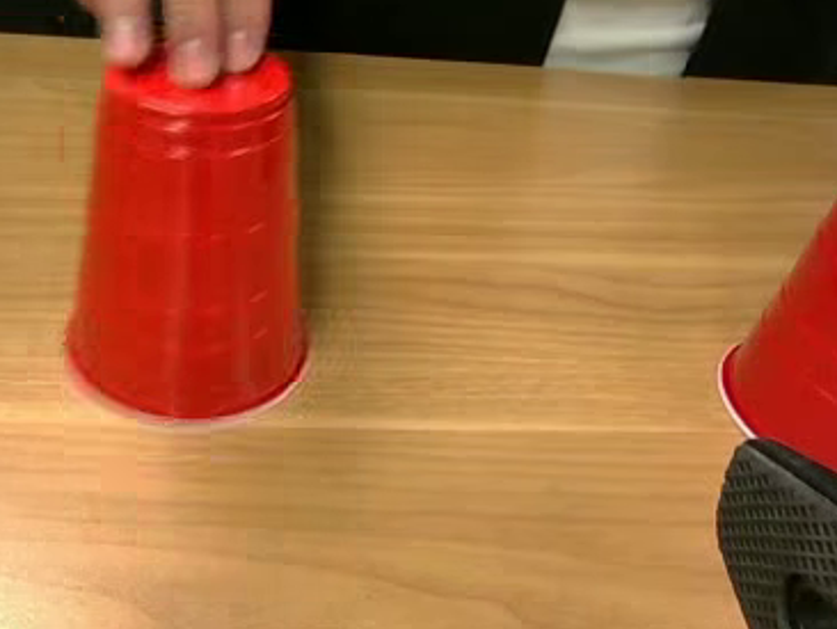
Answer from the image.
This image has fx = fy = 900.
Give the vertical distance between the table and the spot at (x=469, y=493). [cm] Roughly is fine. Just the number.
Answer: 0
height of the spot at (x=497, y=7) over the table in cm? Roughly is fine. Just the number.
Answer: 3
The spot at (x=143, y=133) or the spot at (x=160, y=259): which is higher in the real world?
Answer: spot at (x=143, y=133)
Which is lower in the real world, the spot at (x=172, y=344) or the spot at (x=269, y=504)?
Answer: spot at (x=269, y=504)
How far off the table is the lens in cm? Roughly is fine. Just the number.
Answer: 23
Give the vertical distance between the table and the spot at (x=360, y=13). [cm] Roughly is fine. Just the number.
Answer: 2
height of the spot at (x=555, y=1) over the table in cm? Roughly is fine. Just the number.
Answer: 4
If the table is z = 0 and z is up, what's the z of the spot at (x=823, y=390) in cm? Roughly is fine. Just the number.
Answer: 3
